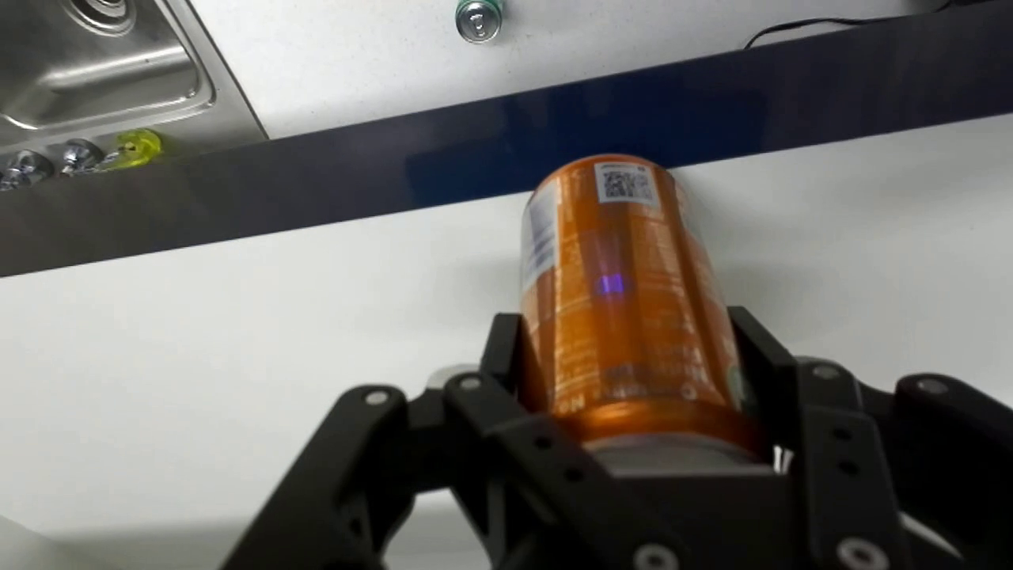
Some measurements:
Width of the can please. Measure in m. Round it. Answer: 0.05 meters
